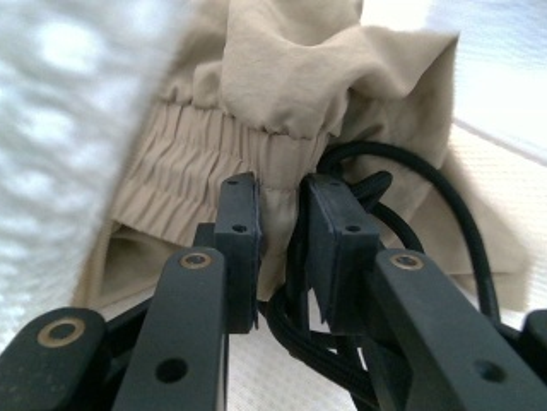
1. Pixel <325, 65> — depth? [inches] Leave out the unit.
3.8
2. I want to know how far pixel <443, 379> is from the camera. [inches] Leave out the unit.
1.9
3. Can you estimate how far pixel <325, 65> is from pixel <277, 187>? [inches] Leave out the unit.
1.3
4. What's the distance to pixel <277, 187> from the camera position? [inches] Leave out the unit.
4.0
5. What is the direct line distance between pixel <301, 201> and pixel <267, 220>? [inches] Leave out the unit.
0.5
